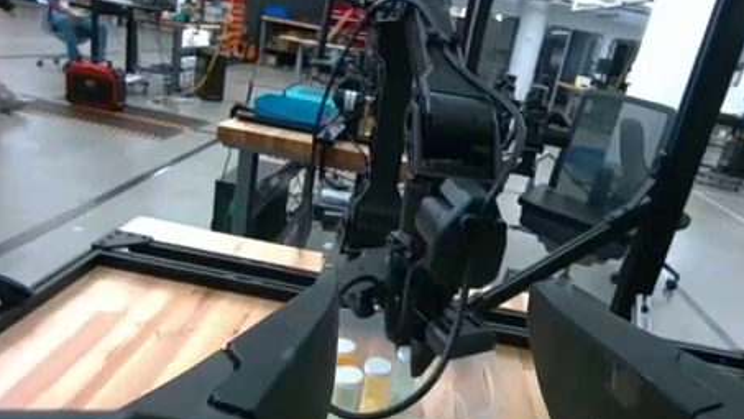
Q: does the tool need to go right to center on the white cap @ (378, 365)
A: No
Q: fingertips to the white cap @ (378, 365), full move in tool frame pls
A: Left: 27 millimeters, down: 260 millimeters, forward: 344 millimeters
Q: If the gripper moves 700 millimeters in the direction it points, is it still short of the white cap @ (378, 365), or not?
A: No
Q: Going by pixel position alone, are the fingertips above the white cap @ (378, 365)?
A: Yes
